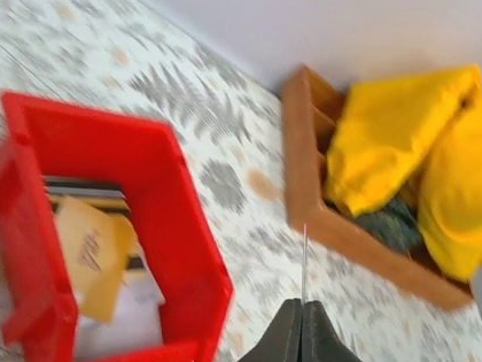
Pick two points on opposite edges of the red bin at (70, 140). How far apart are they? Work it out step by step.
Physical size ≈ 12.6 cm
Opposite edges: (2, 256), (201, 208)
Size in the image = √((201 − 2)² + (256 − 208)²) = 205 px
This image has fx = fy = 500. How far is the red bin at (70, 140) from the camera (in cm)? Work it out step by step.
Distance from the camera = focal length × physical size / size in the image = 500 × 12.6 / 205 = 30.7 cm
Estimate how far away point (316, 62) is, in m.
0.67
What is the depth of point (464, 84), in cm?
60.4
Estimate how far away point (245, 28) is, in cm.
61.7
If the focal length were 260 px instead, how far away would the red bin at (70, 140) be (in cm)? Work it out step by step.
Distance from the camera = focal length × physical size / size in the image = 260 × 12.6 / 205 = 16.0 cm
